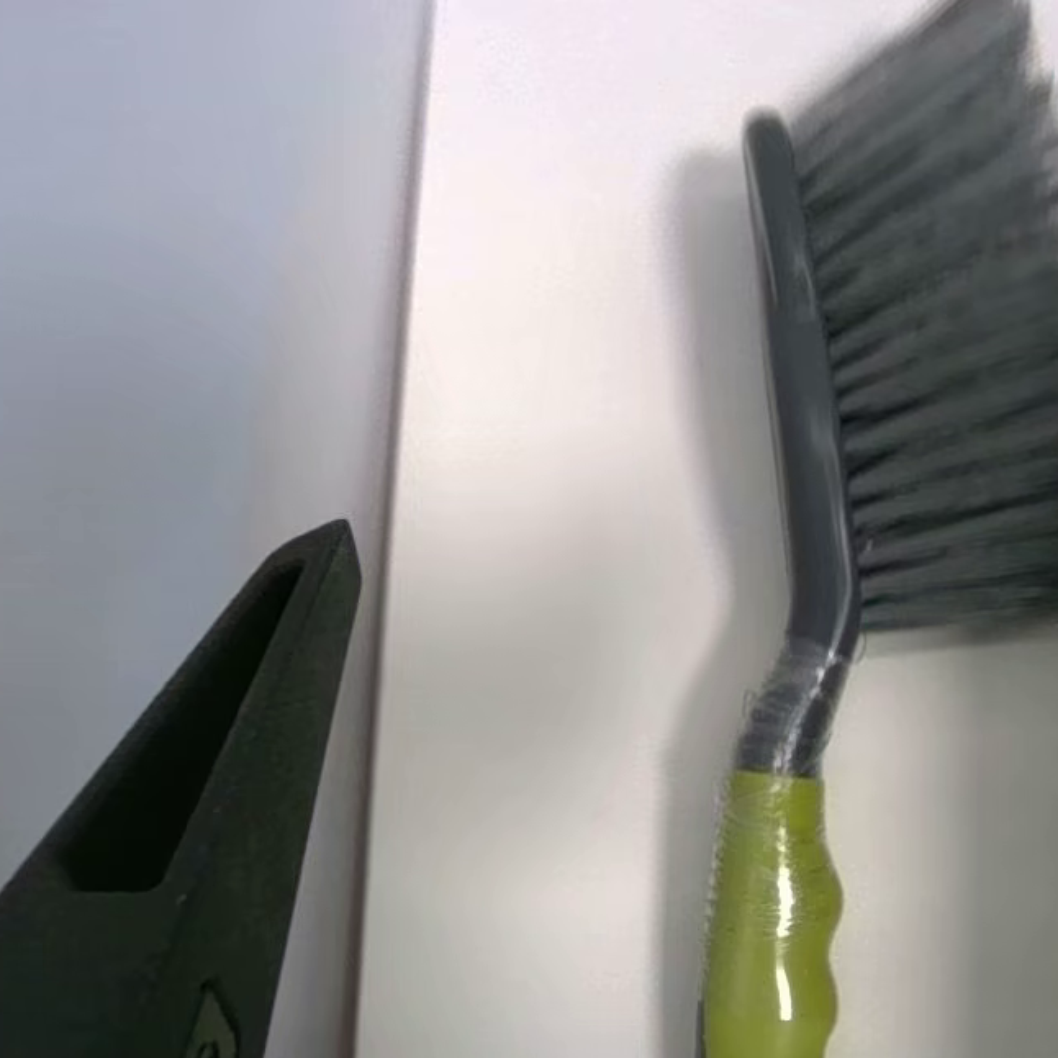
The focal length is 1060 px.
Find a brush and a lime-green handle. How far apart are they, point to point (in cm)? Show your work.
Brush: pixel (949, 411), depth ≈ 24.7 cm
Lime-green handle: pixel (773, 873), depth ≈ 22.4 cm
Gap in the image plane ≈ 11.1 cm
Depth gap = 24.7 - 22.4 = 2.3 cm
Straight-line distance = √(gap in the image plane² + depth gap²) = √(11.1² + 2.3²) = 11.3 cm
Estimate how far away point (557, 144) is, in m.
0.310
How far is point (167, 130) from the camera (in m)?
0.337
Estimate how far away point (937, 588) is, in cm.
24.8
